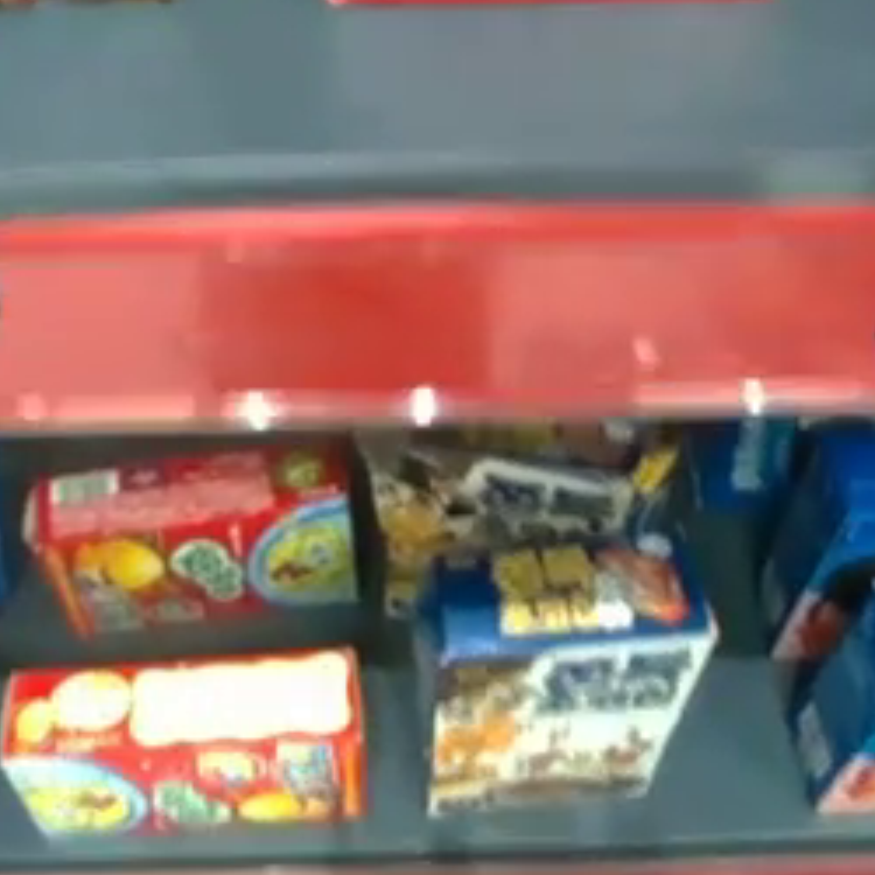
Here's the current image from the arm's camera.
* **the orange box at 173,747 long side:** 14.2 cm
